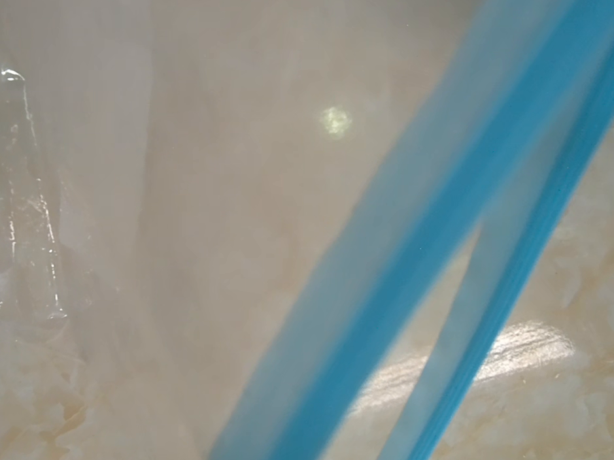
Of the spot at <38, 246> and the spot at <490, 451>, is the latter farther from the camera? Reply YES or NO.
YES
Can you tell how far the spot at <29, 161> is from the camera?
Around 21.5 centimeters
In this image, is the zip-top bag seen at <19, 146> over 30 centimeters away from the camera? Reply YES or NO.
NO
Depth reading at the spot at <191, 451>?
Around 24.4 centimeters
